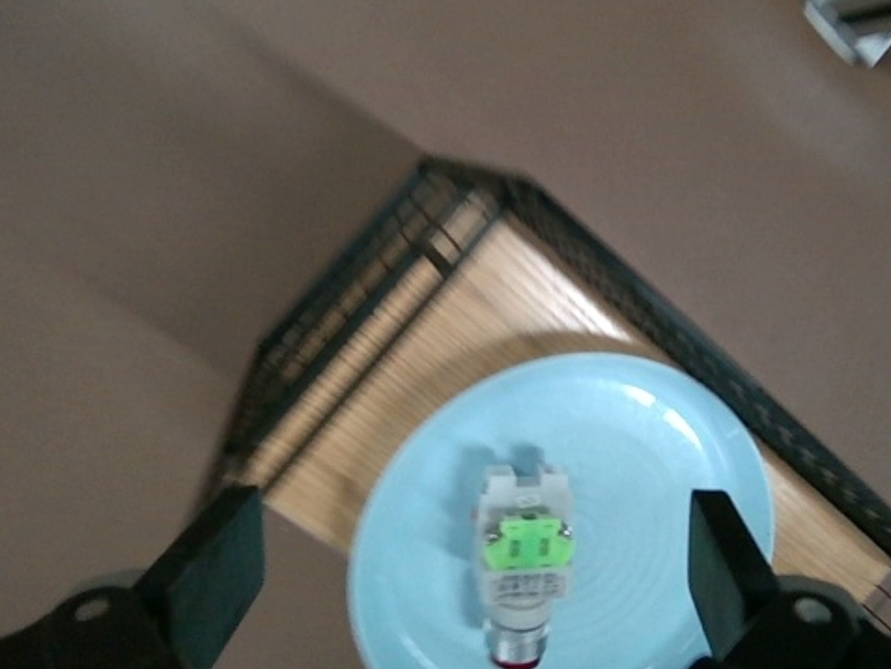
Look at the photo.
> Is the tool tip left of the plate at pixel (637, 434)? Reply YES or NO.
YES
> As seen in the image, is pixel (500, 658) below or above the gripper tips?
below
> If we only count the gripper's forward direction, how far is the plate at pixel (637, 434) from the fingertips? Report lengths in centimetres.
13.8
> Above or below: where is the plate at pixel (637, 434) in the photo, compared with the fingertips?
above
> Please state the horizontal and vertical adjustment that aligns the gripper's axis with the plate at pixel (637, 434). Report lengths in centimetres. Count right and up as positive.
5.9, -2.5
